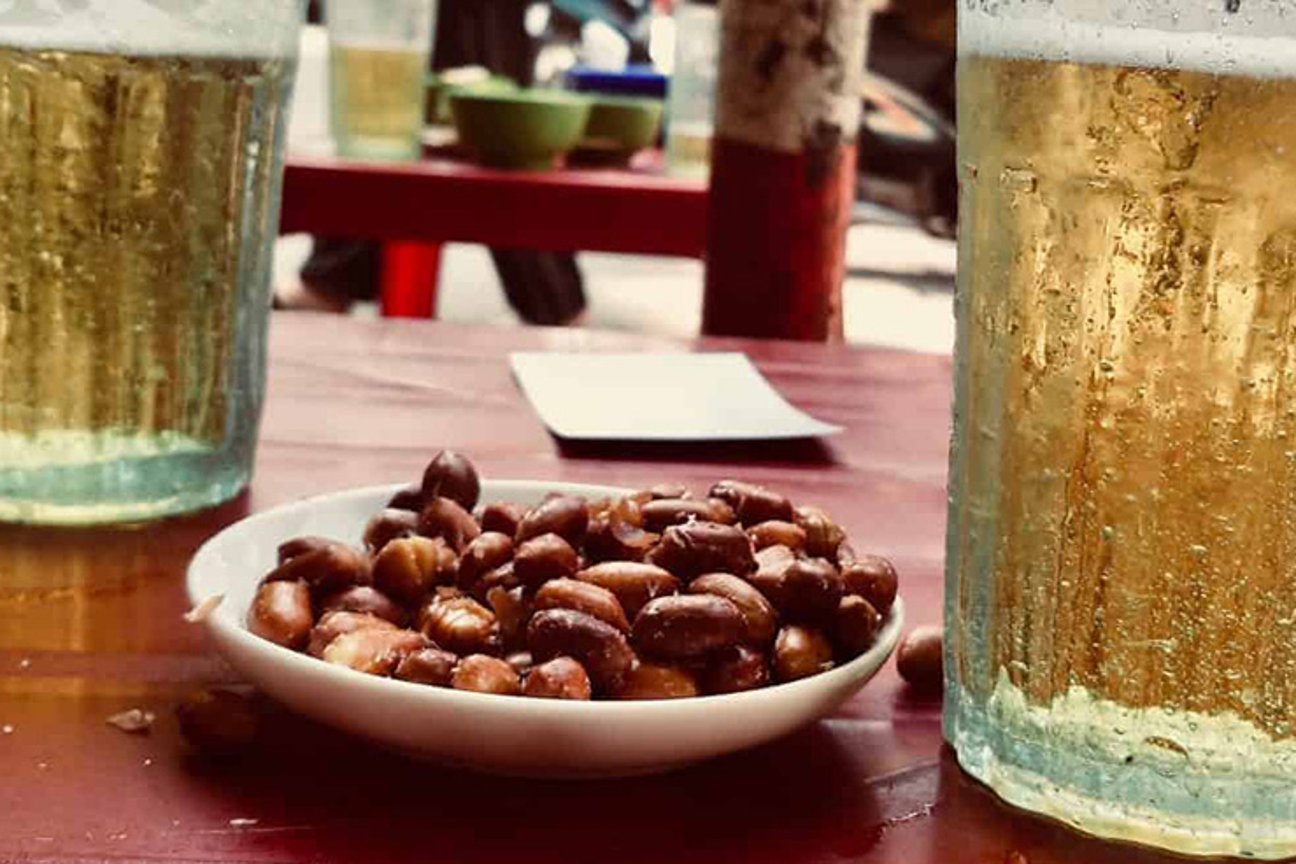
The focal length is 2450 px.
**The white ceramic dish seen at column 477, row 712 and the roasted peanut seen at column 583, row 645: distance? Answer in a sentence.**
The distance of the white ceramic dish seen at column 477, row 712 from the roasted peanut seen at column 583, row 645 is about 2.3cm.

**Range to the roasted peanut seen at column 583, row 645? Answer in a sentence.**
The estimated depth of the roasted peanut seen at column 583, row 645 from the camera is 39.5cm.

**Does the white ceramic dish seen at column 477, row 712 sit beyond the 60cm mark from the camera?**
No

